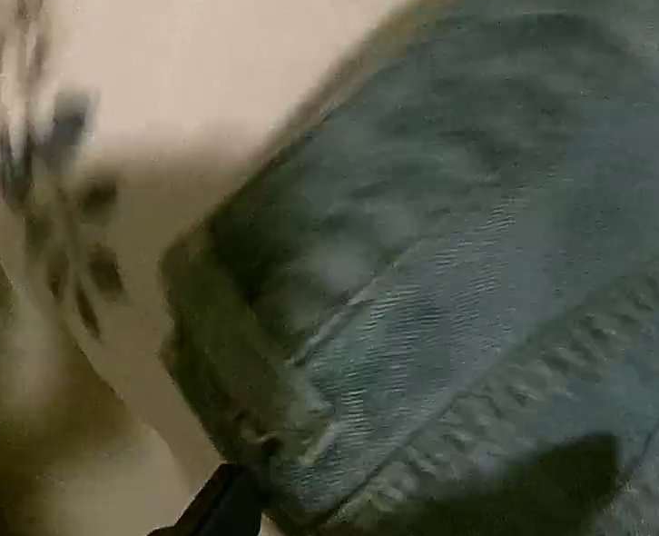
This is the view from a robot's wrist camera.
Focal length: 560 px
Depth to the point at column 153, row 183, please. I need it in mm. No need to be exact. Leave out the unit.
144
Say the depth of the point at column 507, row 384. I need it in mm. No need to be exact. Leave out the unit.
102
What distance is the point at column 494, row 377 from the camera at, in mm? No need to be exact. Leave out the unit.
102
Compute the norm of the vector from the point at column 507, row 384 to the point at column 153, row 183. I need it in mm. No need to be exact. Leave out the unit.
103
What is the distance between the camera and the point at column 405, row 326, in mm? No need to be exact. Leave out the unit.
102
